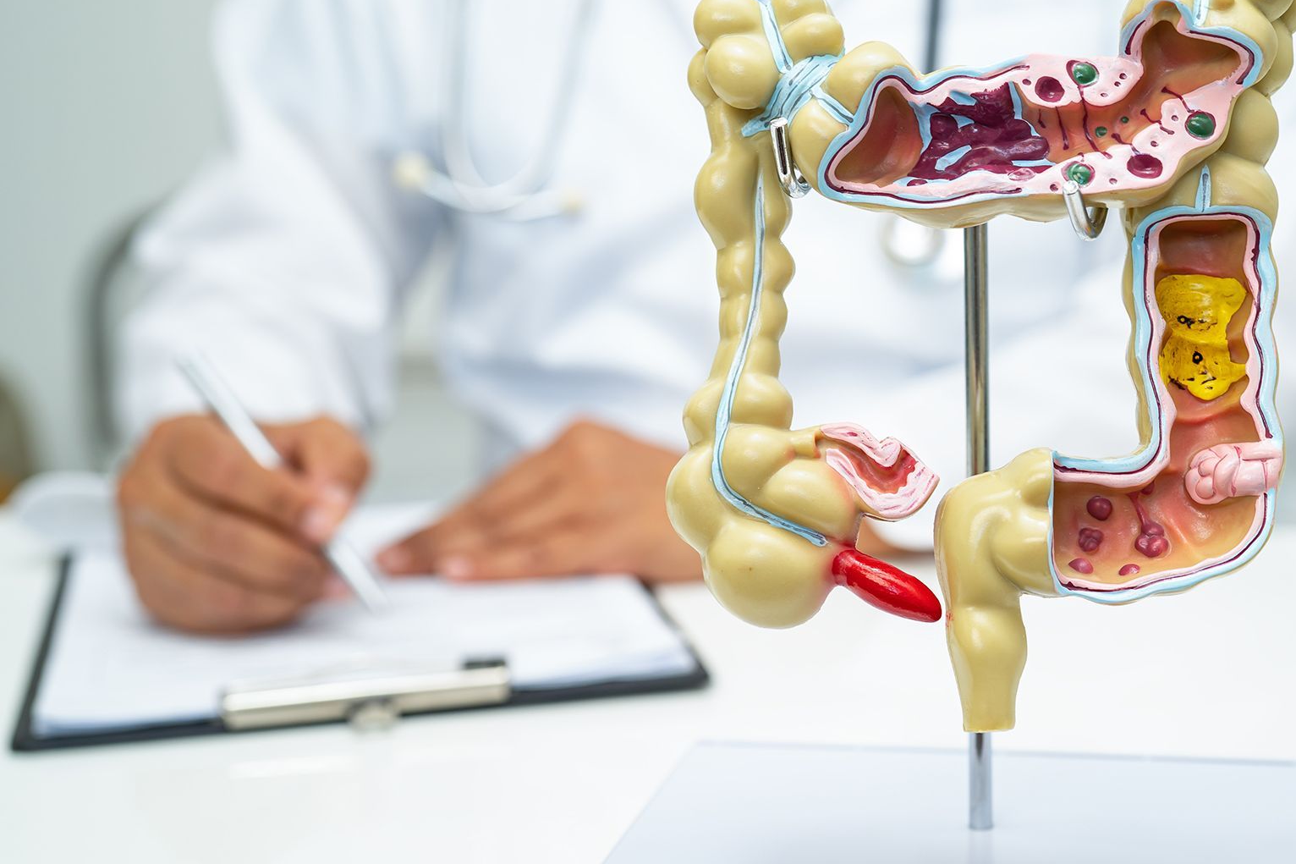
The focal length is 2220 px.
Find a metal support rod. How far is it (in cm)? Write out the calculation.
Position in the image: (976, 465)
Edges: (976, 228), (981, 826)
Span in the image = √((981 - 976)² + (826 - 228)²) = 598 px
Physical span ≈ 17.4 cm
Distance from the camera = focal length · physical span / span in the image = 2220 · 17.4 / 598 = 64.6 cm
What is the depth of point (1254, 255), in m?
0.609
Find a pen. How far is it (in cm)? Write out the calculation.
Position in the image: (273, 459)
Edges: (184, 353), (382, 606)
Span in the image = √((382 - 184)² + (606 - 353)²) = 321 px
Physical span ≈ 14.1 cm
Distance from the camera = focal length · physical span / span in the image = 2220 · 14.1 / 321 = 97.5 cm
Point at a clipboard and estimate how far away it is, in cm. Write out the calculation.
Position in the image: (346, 706)
Edges: (23, 706), (705, 682)
Span in the image = √((705 - 23)² + (706 - 682)²) = 682 px
Physical span ≈ 24.8 cm
Distance from the camera = focal length · physical span / span in the image = 2220 · 24.8 / 682 = 80.7 cm
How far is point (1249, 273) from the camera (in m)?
0.609
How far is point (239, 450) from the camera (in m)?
0.964
